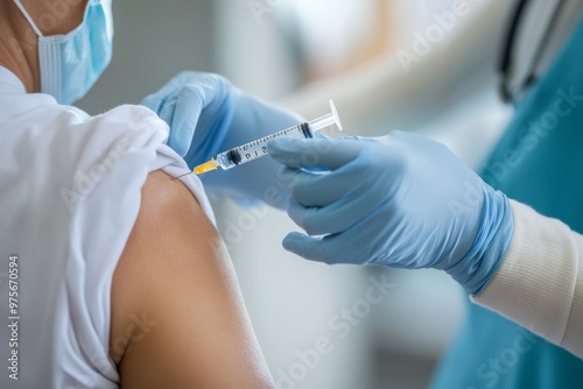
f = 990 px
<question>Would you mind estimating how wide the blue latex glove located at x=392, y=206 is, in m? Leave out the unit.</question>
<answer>0.082</answer>
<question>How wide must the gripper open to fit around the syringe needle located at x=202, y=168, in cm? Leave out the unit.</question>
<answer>0.6</answer>
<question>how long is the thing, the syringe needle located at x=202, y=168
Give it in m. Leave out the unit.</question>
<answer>0.031</answer>
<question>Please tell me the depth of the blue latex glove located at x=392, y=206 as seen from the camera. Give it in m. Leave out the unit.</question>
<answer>0.592</answer>
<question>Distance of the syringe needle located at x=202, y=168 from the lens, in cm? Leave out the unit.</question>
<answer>63.9</answer>
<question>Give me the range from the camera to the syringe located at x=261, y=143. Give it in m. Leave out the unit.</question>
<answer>0.661</answer>
